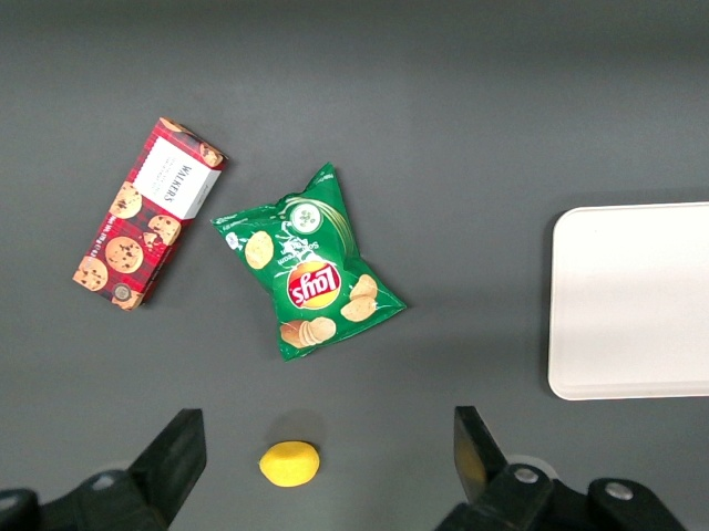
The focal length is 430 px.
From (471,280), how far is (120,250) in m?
0.43

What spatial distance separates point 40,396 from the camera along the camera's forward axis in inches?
22.75

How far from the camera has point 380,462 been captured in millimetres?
598

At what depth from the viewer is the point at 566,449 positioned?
59.4 cm

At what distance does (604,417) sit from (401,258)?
0.36 meters

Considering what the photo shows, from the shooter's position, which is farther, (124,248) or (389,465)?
(389,465)

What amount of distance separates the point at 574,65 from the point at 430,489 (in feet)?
1.91

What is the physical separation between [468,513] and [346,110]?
19.27 inches

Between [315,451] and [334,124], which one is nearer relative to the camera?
[334,124]

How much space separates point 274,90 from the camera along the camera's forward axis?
0.51m

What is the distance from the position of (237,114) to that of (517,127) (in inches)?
13.21

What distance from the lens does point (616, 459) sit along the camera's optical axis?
0.60 m

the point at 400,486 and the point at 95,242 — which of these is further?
the point at 400,486

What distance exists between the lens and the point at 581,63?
0.50m

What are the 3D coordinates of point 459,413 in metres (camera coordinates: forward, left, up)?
(0.134, -0.032, -0.045)

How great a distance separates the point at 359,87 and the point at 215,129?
7.06 inches

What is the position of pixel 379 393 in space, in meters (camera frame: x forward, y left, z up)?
(0.580, -0.029, -0.165)

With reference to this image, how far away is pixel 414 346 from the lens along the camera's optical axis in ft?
1.86

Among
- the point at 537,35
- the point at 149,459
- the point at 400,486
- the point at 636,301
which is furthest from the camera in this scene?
the point at 400,486

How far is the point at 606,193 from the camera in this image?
528mm

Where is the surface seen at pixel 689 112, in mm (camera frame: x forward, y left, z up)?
(511, -397, 190)

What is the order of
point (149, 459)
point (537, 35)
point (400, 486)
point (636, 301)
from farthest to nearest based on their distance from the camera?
1. point (400, 486)
2. point (636, 301)
3. point (537, 35)
4. point (149, 459)

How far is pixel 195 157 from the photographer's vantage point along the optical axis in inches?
18.92
